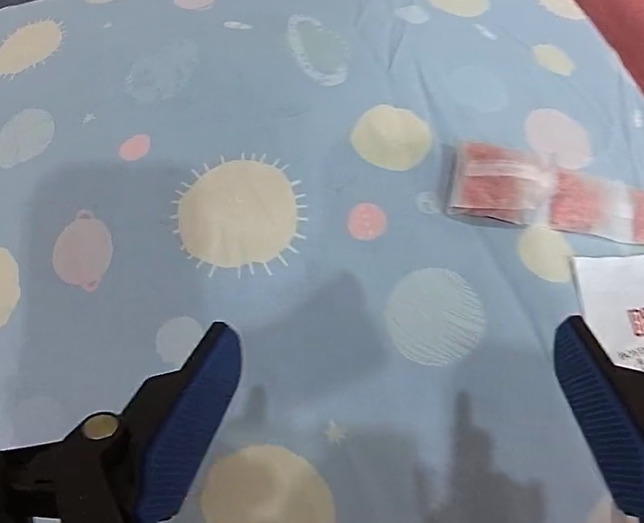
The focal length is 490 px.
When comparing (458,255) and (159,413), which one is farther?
(458,255)

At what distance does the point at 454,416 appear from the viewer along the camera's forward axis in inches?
7.92

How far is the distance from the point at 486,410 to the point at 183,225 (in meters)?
0.166

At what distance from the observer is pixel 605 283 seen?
0.228 m

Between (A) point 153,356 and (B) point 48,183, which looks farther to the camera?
(B) point 48,183

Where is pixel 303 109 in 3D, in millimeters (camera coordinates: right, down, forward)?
(-11, -86, 272)

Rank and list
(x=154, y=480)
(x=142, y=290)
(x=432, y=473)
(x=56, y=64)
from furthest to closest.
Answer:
(x=56, y=64)
(x=142, y=290)
(x=432, y=473)
(x=154, y=480)

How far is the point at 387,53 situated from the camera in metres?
0.296

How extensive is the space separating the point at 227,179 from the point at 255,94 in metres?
0.062

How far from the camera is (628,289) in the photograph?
8.88 inches

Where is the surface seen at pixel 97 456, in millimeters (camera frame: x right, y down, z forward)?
(-39, 34, 73)

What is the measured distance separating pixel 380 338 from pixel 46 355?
0.159 m

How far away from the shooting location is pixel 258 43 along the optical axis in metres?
0.296

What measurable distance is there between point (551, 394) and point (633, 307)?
7.1 cm

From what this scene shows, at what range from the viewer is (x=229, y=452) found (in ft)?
0.636

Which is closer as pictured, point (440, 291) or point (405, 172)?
point (440, 291)

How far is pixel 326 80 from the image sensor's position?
0.929ft

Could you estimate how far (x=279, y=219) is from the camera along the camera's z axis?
0.790ft

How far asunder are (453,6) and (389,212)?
197 mm

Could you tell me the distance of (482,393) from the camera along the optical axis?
205mm

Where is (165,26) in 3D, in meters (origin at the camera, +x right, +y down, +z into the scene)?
(-0.115, -0.158, 0.305)

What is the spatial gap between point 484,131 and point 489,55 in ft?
0.243

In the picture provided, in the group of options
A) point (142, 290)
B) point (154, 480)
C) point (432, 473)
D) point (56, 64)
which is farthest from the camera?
point (56, 64)
